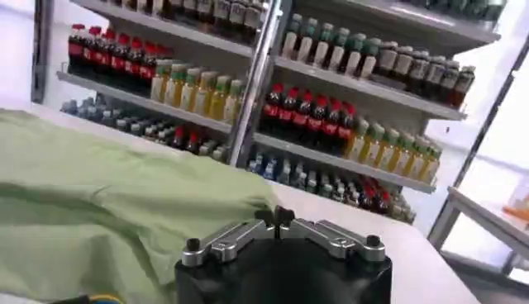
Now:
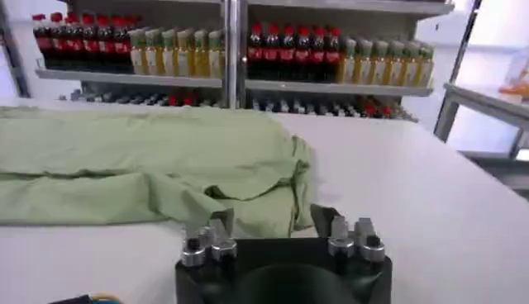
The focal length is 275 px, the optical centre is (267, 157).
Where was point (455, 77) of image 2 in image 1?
[460, 181]
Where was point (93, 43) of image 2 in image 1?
[120, 61]
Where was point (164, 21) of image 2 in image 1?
[194, 59]
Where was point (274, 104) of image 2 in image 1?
[277, 162]
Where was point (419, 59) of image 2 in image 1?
[426, 156]
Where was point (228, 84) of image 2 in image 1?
[237, 132]
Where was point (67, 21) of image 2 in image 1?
[104, 36]
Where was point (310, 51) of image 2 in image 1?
[323, 122]
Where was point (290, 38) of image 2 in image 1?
[307, 105]
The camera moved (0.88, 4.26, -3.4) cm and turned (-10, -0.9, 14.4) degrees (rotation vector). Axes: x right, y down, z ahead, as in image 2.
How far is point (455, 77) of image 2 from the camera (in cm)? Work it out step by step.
Same point in image 1: (460, 181)
Lens distortion: small
Without the rotation = (460, 181) rotated by (10, 0.9, -14.4) degrees = (463, 83)
Shift in x = 463 - 455 = 8 px, too small to triangulate
Depth: about 116.0 cm
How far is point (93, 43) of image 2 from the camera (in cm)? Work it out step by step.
Same point in image 1: (120, 61)
Lens distortion: small
Without the rotation = (120, 61) rotated by (10, 0.9, -14.4) degrees = (89, 48)
Shift in y = 48 - 43 = 5 px, too small to triangulate
Depth: about 123.2 cm
